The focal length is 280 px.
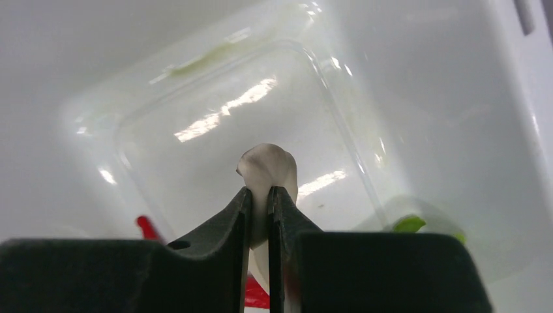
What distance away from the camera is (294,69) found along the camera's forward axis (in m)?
0.257

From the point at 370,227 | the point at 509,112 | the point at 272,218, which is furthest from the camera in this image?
the point at 370,227

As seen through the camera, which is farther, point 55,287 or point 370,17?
point 370,17

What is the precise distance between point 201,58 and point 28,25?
0.142 metres

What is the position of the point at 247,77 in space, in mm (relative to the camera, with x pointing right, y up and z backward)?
(-26, 74, -254)

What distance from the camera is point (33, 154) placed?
0.248m

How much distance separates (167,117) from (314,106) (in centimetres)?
13.4

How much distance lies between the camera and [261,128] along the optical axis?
10.33 inches

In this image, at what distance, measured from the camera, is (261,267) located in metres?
0.141

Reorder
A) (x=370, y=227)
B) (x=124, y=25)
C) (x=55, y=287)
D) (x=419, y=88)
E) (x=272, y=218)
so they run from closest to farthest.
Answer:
(x=55, y=287) < (x=272, y=218) < (x=419, y=88) < (x=124, y=25) < (x=370, y=227)

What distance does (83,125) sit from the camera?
24.6 cm

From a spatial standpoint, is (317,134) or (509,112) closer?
(509,112)

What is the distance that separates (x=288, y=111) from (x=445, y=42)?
0.136 metres

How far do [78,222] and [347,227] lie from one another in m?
0.258

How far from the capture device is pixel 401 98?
227 mm

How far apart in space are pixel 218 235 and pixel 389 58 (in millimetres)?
195

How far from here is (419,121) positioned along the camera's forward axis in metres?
0.218

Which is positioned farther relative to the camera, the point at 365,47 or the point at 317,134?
the point at 317,134

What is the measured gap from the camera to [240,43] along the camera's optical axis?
0.815ft

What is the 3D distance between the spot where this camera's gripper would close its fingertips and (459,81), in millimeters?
130

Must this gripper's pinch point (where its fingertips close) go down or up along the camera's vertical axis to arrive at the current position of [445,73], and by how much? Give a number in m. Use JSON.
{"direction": "up", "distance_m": 0.069}

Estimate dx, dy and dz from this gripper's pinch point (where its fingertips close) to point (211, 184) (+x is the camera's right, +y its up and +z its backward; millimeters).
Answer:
(-53, -6, -117)

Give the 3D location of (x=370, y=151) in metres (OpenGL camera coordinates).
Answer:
(0.092, 0.008, -0.276)

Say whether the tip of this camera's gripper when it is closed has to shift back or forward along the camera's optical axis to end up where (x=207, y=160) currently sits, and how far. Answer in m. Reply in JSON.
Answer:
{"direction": "forward", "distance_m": 0.113}

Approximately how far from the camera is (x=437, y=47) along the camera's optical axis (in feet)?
0.541

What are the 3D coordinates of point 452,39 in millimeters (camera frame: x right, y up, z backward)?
(96, 65, -153)

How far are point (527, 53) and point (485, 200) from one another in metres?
0.100
